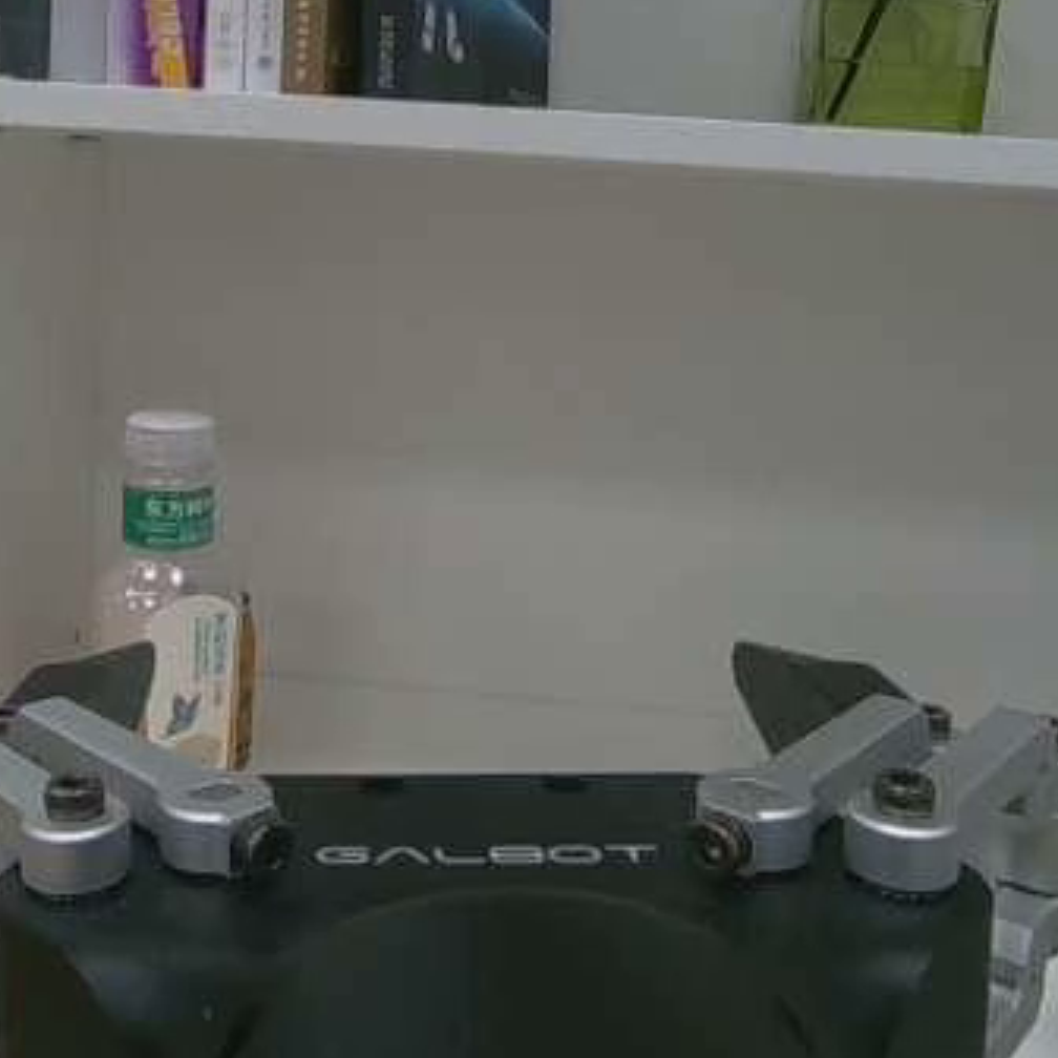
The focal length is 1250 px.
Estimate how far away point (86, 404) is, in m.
0.72
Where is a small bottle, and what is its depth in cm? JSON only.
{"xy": [898, 51], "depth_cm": 63.0}
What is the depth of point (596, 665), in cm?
73.6
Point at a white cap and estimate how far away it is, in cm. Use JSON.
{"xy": [165, 442], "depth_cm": 52.4}
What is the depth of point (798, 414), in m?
0.70
